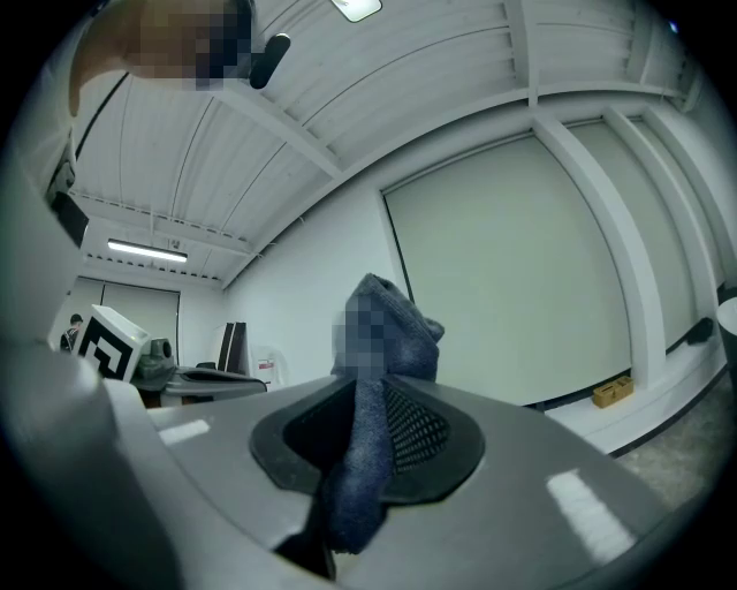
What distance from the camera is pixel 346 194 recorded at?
1533 millimetres

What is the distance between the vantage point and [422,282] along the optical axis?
1235 mm

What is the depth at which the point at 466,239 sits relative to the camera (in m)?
1.097

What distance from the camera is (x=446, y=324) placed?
43.73 inches

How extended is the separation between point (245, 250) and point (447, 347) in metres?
2.713

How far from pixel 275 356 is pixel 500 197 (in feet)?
8.510

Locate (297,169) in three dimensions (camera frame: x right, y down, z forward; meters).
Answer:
(-0.725, -1.148, 1.354)

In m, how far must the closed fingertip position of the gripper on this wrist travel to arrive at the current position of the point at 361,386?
0.009

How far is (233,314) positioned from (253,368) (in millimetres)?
1772

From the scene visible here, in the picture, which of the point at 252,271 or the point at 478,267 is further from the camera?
the point at 252,271

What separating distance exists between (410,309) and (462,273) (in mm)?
1139

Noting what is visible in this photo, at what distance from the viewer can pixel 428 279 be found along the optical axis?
1211 millimetres

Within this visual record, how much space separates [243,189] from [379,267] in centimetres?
162.4

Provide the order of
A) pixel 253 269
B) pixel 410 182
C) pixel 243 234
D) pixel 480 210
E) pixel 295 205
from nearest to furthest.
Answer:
pixel 480 210, pixel 410 182, pixel 295 205, pixel 243 234, pixel 253 269

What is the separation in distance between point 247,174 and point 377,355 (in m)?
1.992

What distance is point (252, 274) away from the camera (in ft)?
7.778

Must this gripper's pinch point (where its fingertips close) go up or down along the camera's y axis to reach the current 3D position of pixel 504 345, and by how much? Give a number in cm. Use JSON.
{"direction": "down", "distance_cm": 27.7}

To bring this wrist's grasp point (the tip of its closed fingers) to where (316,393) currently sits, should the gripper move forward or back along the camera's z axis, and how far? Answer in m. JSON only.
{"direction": "back", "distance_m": 0.031}

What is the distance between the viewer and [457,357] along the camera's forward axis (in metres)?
1.043

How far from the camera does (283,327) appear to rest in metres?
1.765

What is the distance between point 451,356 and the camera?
1.063 metres

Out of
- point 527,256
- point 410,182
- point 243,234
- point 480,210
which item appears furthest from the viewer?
point 243,234

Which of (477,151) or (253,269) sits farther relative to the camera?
(253,269)

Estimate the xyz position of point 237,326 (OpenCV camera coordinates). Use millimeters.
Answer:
(-2102, 533, 2229)

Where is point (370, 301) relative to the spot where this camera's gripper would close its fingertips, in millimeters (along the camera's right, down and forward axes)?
(4, -47, 9)

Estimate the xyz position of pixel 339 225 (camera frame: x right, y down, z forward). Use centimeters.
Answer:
(-32.8, -61.4, 151.9)

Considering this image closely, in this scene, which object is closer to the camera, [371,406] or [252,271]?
[371,406]
